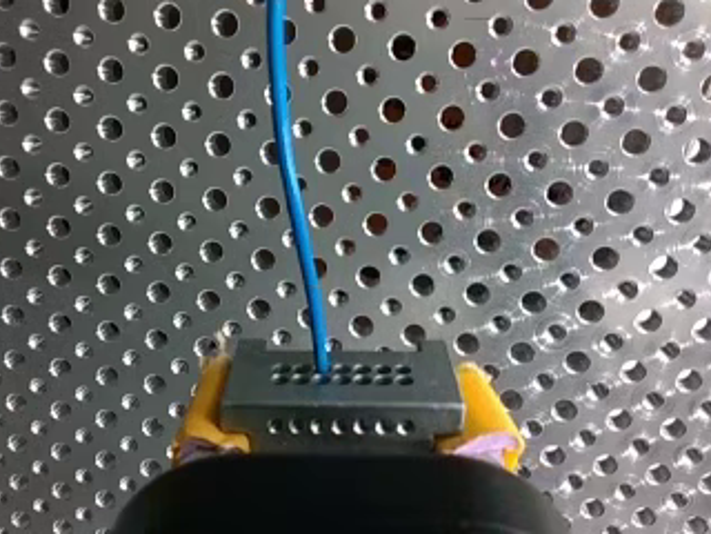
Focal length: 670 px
What's the camera's distance to the point at (461, 167)? Give it in inches. No need to be exact.
Estimated at 9 inches.
Is the point at (61, 185) in excess of 8 inches from the lens? Yes or no?
yes
Say which is nearer to the lens: the point at (403, 63) or the point at (21, 308).
The point at (403, 63), by the look of it.
